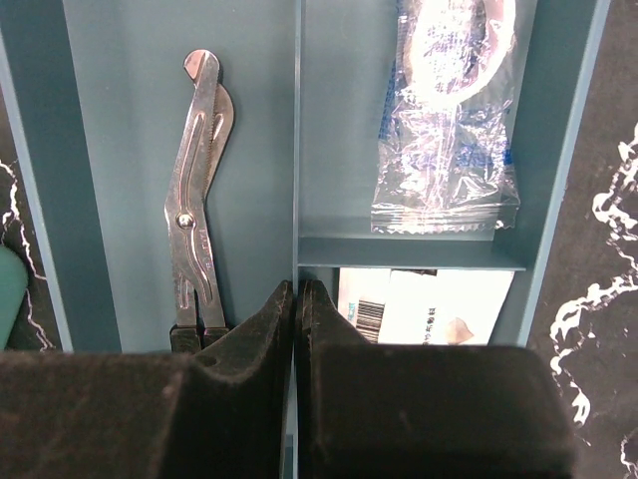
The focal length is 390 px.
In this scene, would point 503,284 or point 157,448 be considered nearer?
point 157,448

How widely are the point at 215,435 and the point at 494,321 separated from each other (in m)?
0.13

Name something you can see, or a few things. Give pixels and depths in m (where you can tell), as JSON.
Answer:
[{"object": "sealed clear packet", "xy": [444, 120]}, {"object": "white barcoded packet", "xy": [424, 308], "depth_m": 0.151}]

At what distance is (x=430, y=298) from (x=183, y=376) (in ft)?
0.42

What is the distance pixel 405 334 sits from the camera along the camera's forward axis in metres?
0.16

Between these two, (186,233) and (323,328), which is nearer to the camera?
(323,328)

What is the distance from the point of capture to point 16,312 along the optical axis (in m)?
0.22

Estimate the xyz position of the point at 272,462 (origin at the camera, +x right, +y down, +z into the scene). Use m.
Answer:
(-0.010, 0.046, 0.082)

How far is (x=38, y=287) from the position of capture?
22.3 cm

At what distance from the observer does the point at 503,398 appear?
3.1cm

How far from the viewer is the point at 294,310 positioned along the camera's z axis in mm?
128

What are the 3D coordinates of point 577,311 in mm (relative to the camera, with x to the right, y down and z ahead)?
(161, 43, 242)

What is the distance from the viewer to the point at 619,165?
212mm

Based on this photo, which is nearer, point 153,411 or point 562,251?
point 153,411

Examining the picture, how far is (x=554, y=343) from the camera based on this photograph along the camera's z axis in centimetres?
24.9

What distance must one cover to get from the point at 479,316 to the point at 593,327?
0.15 metres

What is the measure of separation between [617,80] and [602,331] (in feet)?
0.50

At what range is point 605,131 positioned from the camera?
206 mm
